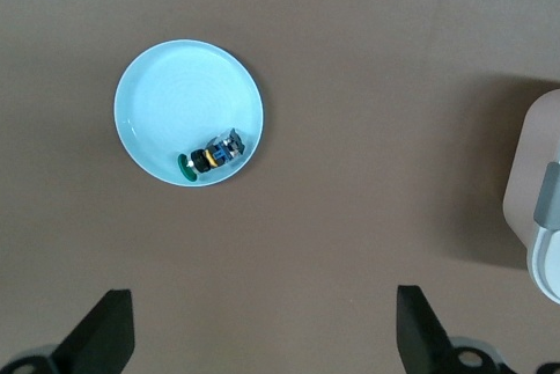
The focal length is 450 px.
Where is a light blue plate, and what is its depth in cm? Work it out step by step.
Position in the image: (172, 99)
Edges: (134, 59), (242, 167)
Apparent size = √((242 − 134)² + (167 − 59)²) = 153 px
Actual size ≈ 18.7 cm
Distance from the camera = focal length × actual size ÷ apparent size = 450 × 18.7 ÷ 153 = 55.0 cm
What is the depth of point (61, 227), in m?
0.610
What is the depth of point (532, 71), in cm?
54.9
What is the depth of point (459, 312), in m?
0.622
